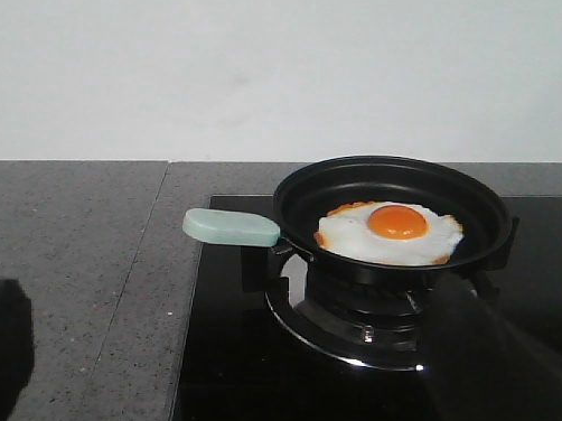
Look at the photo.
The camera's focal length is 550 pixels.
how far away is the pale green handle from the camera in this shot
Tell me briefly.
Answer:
Looks like 32.4 centimetres.
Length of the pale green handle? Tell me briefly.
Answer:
About 6.1 centimetres.
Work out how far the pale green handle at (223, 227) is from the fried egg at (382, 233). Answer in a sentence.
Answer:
The distance is about 13.0 centimetres.
